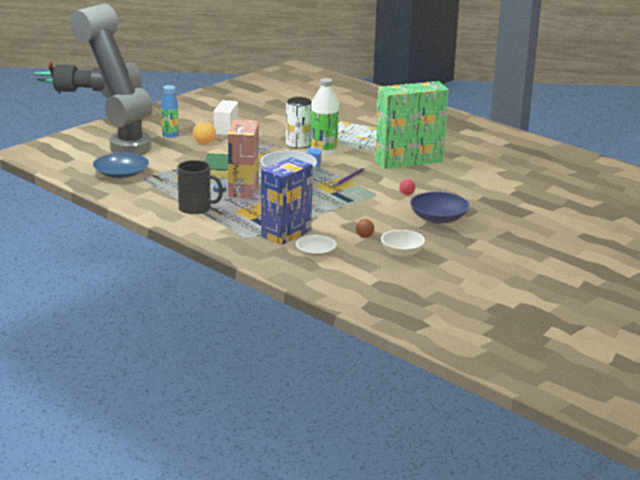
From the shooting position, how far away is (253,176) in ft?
9.68

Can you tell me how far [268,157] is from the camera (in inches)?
122.48

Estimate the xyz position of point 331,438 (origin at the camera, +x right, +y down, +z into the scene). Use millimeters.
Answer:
(29, 497, 3146)

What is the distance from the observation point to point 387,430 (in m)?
3.18

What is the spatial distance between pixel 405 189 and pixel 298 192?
0.35 meters

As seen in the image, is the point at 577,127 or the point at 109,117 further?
the point at 577,127

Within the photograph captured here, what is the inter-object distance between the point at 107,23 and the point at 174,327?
0.93m

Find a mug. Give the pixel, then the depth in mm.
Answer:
(196, 187), 2860 mm

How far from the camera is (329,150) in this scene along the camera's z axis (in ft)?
10.58

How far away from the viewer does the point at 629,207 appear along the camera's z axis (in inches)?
117.38

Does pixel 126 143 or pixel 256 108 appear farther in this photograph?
pixel 256 108

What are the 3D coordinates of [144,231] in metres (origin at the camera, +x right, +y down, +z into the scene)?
(-0.396, -0.019, 2.836)

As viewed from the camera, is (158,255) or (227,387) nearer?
(227,387)

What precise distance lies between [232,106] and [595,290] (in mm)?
1195

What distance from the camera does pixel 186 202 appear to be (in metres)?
2.88

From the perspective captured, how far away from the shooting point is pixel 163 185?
119.46 inches

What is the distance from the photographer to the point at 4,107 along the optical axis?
5.22 metres

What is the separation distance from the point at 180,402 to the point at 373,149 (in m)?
0.83
